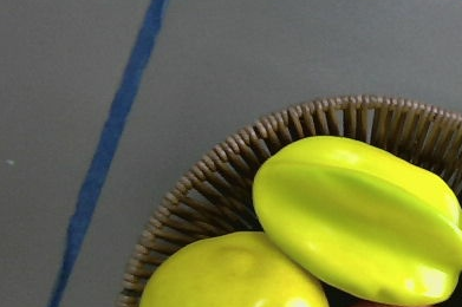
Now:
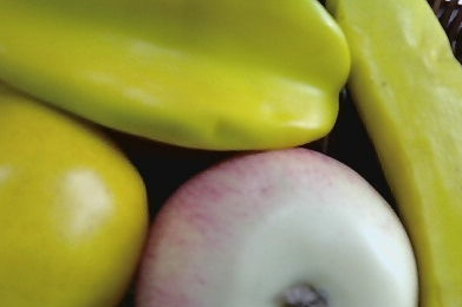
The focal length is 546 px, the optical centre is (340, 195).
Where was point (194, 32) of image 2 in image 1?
[380, 235]
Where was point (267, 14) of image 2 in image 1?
[425, 230]
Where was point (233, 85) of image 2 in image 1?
[394, 268]
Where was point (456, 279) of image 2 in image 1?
out of view
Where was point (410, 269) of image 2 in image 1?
out of view
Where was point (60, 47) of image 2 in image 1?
[308, 234]
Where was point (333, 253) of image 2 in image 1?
out of view
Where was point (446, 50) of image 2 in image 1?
out of view
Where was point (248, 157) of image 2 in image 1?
out of view
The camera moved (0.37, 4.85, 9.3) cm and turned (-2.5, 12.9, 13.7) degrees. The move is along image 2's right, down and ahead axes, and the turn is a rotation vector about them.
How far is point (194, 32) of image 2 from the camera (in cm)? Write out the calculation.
In image 1: (380, 235)
Lens distortion: small
Without the rotation = (380, 235) rotated by (2.5, -12.9, -13.7) degrees = (263, 216)
Shift in y = 216 - 32 = 184 px
Pixels from centre = 216 - 195 = 21 px
Depth = (focal length * move down - pixels from centre * move ahead) / shift = (546 * 4.85 - 21 * 9.3) / 184 = (2648.1 - 195.3) / 184 = 2452.8 / 184 = 13.3 cm
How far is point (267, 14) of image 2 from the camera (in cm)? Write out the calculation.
In image 1: (425, 230)
Lens distortion: small
Without the rotation = (425, 230) rotated by (2.5, -12.9, -13.7) degrees = (305, 200)
Shift in y = 200 - 14 = 186 px
Pixels from centre = 200 - 195 = 5 px
Depth = (focal length * move down - pixels from centre * move ahead) / shift = (546 * 4.85 - 5 * 9.3) / 186 = (2648.1 - 46.5) / 186 = 2601.6 / 186 = 14.0 cm
